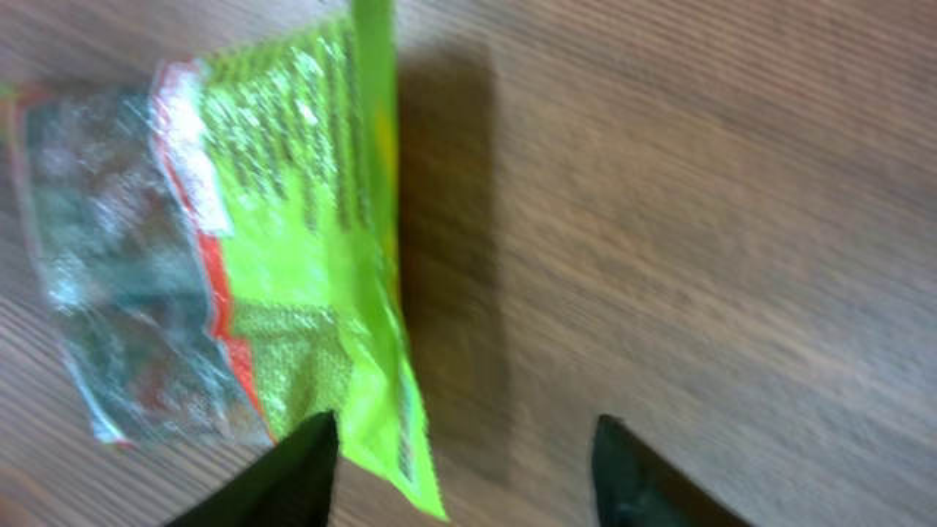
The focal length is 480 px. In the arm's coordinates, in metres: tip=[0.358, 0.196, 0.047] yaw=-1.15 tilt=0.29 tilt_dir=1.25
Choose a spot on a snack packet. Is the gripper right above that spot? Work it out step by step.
Snack packet: pixel (261, 182)
Going straight down, the gripper lands at: (504, 332)
Gap right in the picture ~ -0.061 m
Gap up in the picture ~ 0.047 m
Picture right, in the arm's axes = (cos(yaw), sin(yaw)) = (cos(-1.15), sin(-1.15)) = (0.408, -0.913)
Picture up, in the arm's axes = (-sin(yaw), cos(yaw)) = (0.913, 0.408)
Move = gap right * picture right + gap up * picture up = -0.061 * (0.408, -0.913) + 0.047 * (0.913, 0.408) = (0.018, 0.075) m
New position = tip + move = (0.358, 0.196) + (0.018, 0.075) = (0.376, 0.271) m
Distance to move = sqrt(0.018**2 + 0.075**2) = 0.077 m
Lined up (within 0.02 m)? 0.077 >= 0.02, so no
